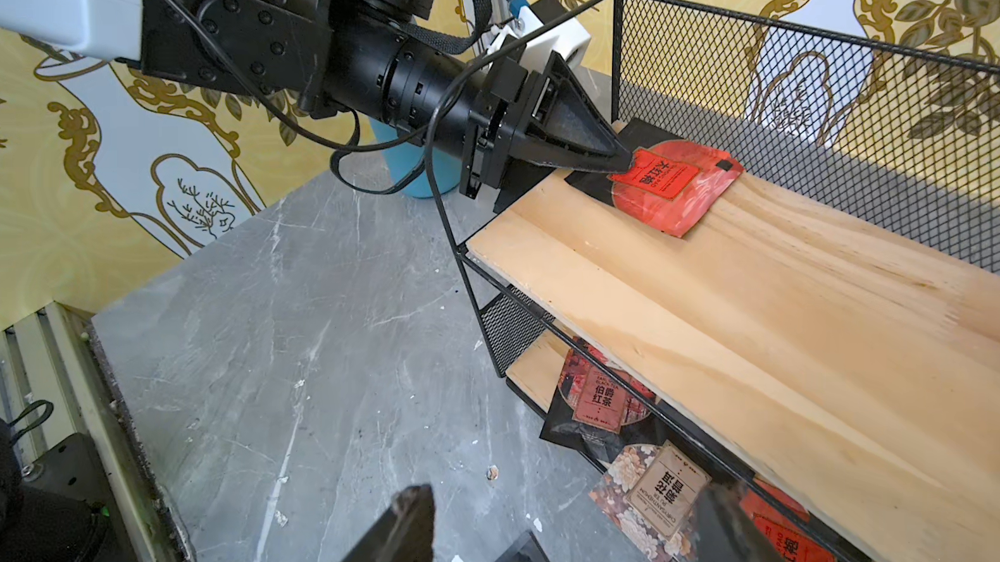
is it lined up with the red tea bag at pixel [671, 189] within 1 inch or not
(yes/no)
no

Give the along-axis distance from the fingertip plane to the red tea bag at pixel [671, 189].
7.5 inches

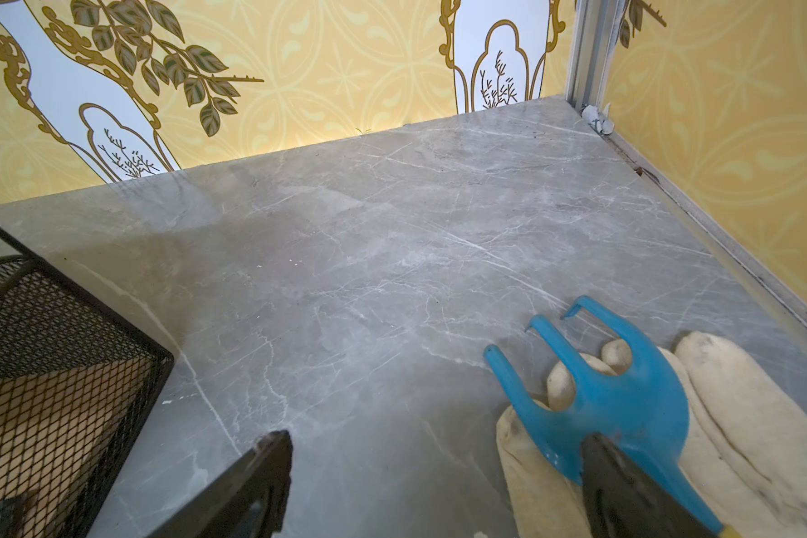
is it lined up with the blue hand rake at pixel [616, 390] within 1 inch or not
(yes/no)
no

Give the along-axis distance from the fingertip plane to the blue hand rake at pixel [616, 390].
1.6 inches

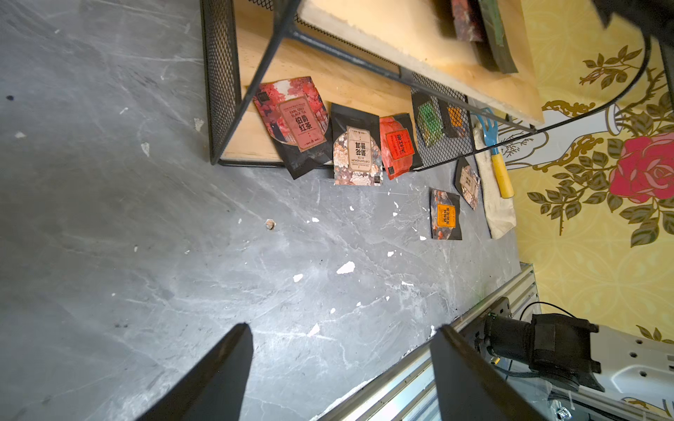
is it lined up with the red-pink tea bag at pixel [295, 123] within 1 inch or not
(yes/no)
no

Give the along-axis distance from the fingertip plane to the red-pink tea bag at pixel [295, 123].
7.4 inches

